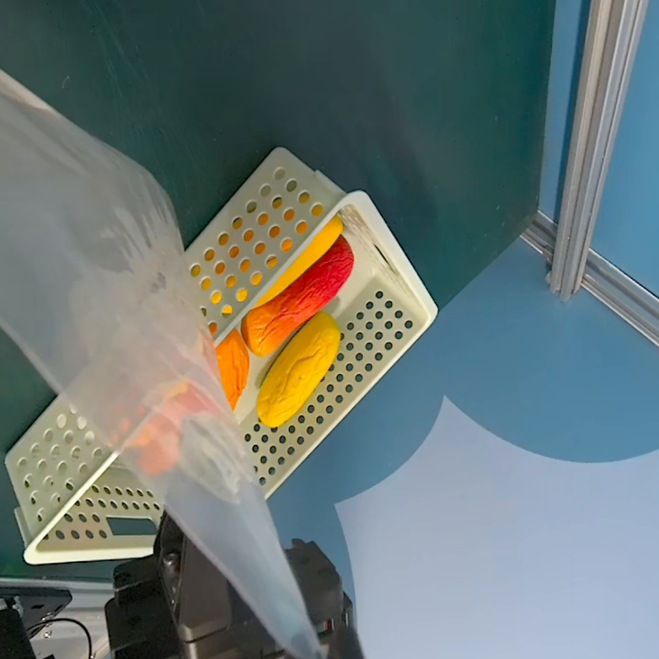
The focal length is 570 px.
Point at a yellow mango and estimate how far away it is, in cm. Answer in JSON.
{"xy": [306, 358], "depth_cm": 54.6}
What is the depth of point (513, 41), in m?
0.499
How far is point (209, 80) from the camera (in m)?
0.340
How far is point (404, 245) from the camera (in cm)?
61.4
